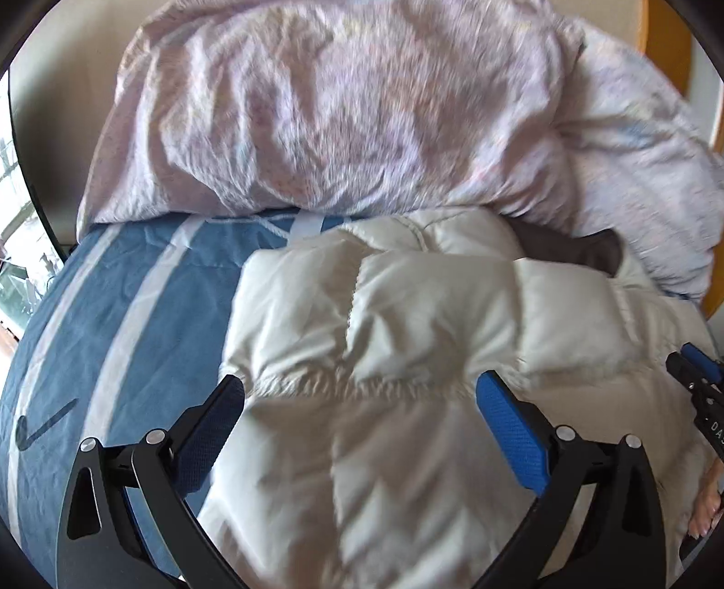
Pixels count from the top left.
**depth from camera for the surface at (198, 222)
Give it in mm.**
256 mm

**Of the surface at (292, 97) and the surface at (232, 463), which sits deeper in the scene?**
the surface at (292, 97)

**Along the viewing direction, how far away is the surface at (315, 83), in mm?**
184 mm

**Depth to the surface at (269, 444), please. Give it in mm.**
97 mm

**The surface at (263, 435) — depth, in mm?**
100 mm

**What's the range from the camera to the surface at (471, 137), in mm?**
201 mm

